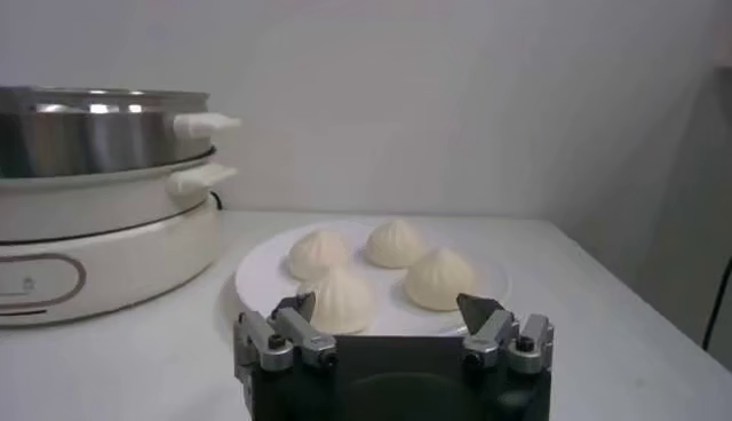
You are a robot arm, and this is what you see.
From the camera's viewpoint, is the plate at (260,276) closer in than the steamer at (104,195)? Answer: nope
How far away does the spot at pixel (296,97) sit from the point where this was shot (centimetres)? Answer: 64.9
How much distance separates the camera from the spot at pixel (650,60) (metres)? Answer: 0.579
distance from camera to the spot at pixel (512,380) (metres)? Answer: 0.142
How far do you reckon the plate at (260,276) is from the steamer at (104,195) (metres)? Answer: 0.174
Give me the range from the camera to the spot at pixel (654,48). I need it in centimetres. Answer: 57.3
